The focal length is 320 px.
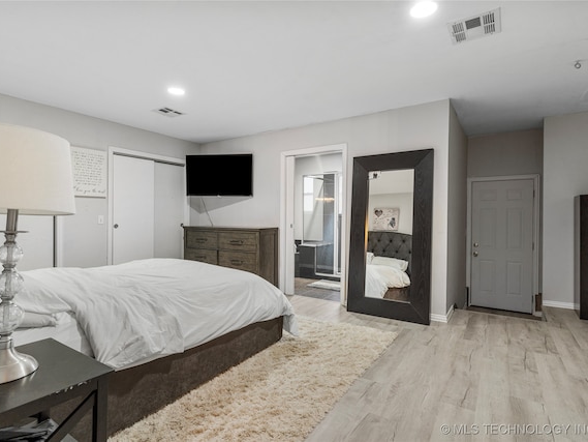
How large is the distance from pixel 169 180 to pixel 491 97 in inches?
177

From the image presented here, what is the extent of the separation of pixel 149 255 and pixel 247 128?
7.78ft

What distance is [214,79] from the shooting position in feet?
9.90

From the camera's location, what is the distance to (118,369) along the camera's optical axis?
1.55 meters

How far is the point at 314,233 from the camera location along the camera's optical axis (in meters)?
6.24

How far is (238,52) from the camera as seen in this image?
99.1 inches

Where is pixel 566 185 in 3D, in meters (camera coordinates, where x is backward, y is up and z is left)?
(-3.81, 0.43, -3.32)

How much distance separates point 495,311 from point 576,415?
325 cm

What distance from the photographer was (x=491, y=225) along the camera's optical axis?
477cm

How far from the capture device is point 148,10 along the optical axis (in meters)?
2.04

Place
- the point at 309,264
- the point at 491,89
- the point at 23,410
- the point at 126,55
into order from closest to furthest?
the point at 23,410 → the point at 126,55 → the point at 491,89 → the point at 309,264

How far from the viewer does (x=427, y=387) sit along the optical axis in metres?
2.08

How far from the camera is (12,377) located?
0.97m

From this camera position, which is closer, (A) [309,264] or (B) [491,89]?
(B) [491,89]

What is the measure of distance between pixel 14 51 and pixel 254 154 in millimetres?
2881

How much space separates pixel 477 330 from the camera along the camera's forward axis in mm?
3146

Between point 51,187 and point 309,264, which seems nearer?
point 51,187

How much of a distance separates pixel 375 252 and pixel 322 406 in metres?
2.13

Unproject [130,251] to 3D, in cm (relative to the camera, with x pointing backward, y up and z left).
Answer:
(-452, -42, 230)

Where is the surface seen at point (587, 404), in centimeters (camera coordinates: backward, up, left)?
(-187, -109, -175)

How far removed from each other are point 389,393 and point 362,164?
256 centimetres

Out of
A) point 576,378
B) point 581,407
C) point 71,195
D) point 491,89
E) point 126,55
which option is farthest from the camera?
point 491,89

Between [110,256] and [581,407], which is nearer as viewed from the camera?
[581,407]
